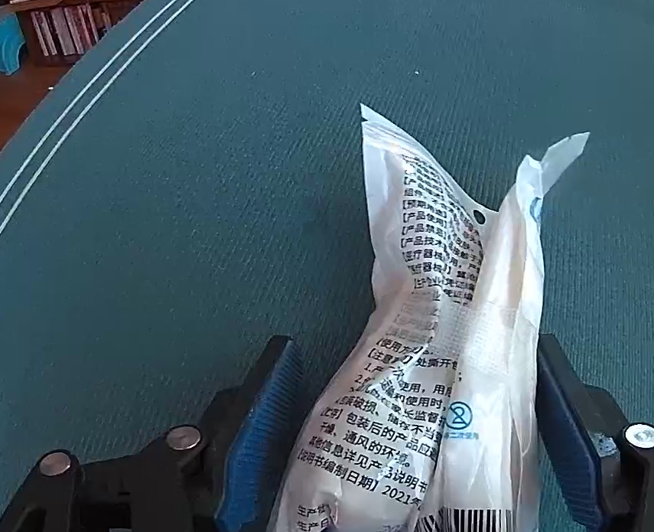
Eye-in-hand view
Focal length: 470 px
The depth of the white packet at (435, 372) is 8.9 cm.
Relative to the camera, pixel (248, 470) sits at a depth of 8.5 cm.
Pixel (621, 453) lies at roughly 6.8 cm from the camera.
From the white packet at (435, 372) to pixel (420, 492) it is 2.4 cm.
In this image, the depth of pixel (299, 455) is roughly 8.7 cm.
Of the pair pixel (46, 0) and pixel (457, 494), the one farther out is pixel (46, 0).
The direct distance between pixel (46, 0) and pixel (299, 455) works out to 202.6 cm.
